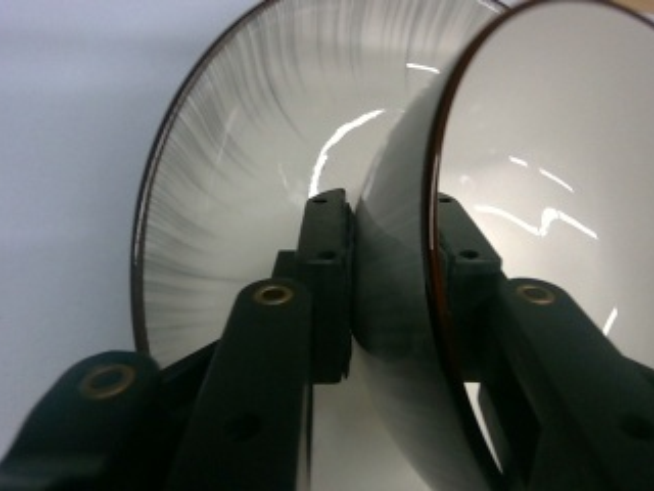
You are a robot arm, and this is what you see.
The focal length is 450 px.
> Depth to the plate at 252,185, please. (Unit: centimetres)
Estimated at 12.1 centimetres.
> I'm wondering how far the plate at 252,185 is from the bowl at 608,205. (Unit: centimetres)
That's roughly 10.4 centimetres.
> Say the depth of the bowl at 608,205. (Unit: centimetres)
Close to 12.7 centimetres.
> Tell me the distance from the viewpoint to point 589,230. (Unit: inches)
Roughly 5.2 inches from the viewpoint.
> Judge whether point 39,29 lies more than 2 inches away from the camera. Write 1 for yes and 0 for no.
1
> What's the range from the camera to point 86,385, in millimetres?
56 millimetres.
